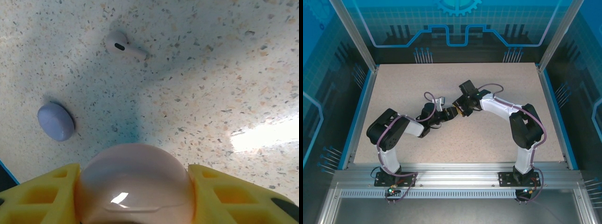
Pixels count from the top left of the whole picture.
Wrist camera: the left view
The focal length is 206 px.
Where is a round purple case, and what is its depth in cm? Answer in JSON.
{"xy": [56, 122], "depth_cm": 22.8}
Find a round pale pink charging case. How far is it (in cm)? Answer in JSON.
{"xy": [135, 179], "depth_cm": 7.3}
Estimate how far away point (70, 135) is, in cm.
24.2
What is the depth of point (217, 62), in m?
0.125
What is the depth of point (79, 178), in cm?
7.9
